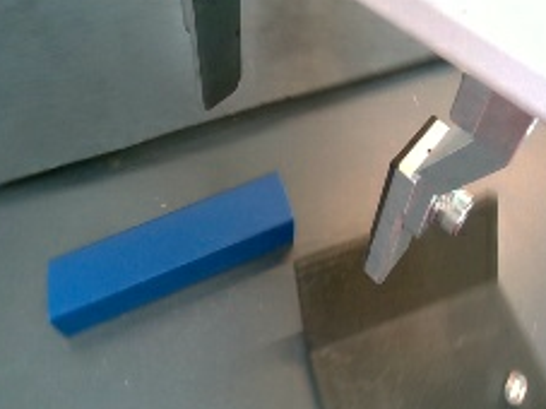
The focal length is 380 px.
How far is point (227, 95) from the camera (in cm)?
18.0
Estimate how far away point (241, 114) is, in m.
0.290
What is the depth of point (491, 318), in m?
0.214
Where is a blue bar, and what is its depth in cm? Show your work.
Position in the image: (99, 282)
Endpoints: (49, 302), (286, 203)
Size in pixels = √((286 - 49)² + (302 - 203)²) = 257 px
True size ≈ 14.6 cm
Distance = focal length · true size / size in pixels = 380 · 14.6 / 257 = 21.6 cm
